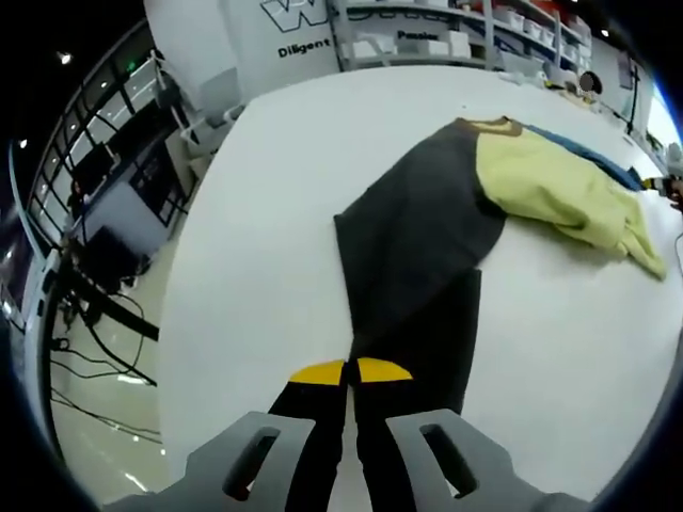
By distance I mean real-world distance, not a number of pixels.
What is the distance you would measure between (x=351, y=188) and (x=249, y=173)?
6.44 inches

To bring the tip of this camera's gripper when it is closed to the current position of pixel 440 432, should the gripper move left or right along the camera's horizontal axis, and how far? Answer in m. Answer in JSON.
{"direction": "right", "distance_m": 0.031}

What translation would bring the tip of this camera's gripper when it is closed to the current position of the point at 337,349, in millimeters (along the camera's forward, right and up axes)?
(9, -3, -8)

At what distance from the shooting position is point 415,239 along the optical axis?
0.503 ft

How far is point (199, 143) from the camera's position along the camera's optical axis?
5.347ft

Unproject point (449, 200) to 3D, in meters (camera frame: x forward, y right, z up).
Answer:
(0.167, 0.084, 0.045)

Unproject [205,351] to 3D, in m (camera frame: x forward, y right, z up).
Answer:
(0.145, -0.113, -0.077)

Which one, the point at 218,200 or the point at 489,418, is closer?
the point at 489,418

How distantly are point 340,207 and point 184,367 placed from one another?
203 millimetres

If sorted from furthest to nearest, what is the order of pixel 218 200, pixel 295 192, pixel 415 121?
1. pixel 415 121
2. pixel 218 200
3. pixel 295 192

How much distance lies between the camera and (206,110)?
1400 millimetres

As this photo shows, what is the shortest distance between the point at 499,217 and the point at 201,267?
11.24 inches

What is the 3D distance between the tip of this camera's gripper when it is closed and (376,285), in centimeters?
4.3

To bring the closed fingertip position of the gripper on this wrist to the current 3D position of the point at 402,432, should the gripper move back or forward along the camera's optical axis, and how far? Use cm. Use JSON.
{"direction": "back", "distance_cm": 7.4}

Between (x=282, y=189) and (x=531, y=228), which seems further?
(x=282, y=189)

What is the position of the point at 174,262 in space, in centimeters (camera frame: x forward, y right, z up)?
(21.2, -20.3, -0.9)

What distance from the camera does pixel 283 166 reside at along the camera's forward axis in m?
0.272

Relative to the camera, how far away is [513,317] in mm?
119

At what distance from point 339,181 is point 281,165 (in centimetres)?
10.1

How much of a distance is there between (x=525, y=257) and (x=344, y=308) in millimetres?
150

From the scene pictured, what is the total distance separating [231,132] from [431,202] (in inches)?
20.64

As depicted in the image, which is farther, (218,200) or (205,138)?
(205,138)

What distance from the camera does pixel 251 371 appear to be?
0.132m

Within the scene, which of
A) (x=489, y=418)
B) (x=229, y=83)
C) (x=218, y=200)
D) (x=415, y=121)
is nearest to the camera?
(x=489, y=418)

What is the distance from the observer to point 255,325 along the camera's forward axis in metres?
0.152

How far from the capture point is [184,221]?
1.592 meters

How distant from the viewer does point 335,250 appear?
0.178 meters
